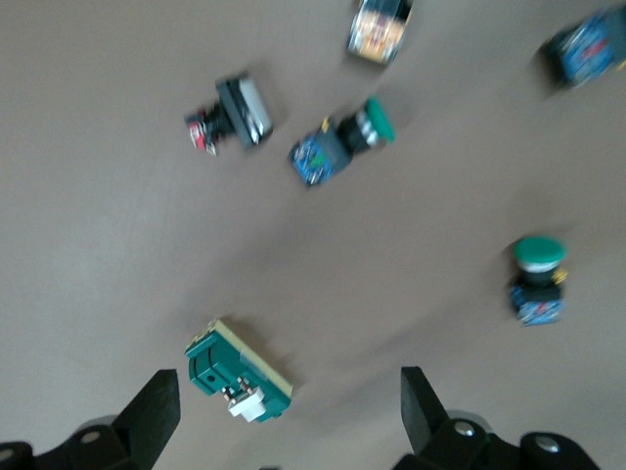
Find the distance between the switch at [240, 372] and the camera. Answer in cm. about 37.6 cm
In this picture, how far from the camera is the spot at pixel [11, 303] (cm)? about 40.4 cm
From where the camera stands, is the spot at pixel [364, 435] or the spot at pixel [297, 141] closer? the spot at pixel [297, 141]
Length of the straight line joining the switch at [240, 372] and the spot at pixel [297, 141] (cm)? about 23.1 cm
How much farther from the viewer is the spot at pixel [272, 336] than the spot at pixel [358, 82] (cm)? about 10.8 cm
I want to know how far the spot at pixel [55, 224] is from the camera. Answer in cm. about 36.1 cm
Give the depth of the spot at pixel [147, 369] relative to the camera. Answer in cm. about 43.1 cm
